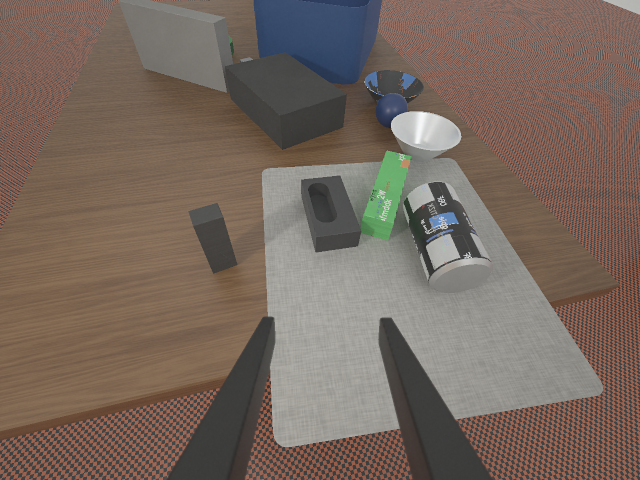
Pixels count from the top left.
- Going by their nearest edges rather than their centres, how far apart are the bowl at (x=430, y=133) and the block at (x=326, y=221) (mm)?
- around 116 millimetres
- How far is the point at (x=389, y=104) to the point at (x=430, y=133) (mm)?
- around 85 millimetres
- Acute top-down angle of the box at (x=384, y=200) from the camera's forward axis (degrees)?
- around 16°
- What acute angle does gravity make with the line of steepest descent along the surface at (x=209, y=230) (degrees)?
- around 0°
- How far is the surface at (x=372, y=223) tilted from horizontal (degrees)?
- around 89°
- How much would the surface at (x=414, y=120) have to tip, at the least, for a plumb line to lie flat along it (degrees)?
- around 35°
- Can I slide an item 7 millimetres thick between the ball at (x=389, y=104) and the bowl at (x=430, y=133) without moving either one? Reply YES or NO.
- YES
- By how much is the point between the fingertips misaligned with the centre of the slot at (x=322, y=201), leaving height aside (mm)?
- around 234 millimetres
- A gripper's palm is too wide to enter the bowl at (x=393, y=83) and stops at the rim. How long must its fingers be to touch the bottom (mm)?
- around 34 millimetres
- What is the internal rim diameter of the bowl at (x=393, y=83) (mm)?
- around 111 millimetres
